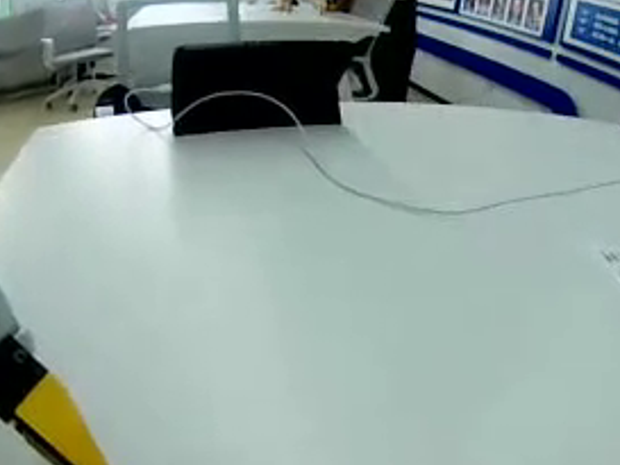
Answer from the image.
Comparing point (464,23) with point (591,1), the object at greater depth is point (464,23).
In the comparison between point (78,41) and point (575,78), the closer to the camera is point (575,78).
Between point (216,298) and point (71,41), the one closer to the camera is point (216,298).
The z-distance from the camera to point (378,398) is 0.25 meters.
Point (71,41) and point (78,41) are 0.06 meters apart.
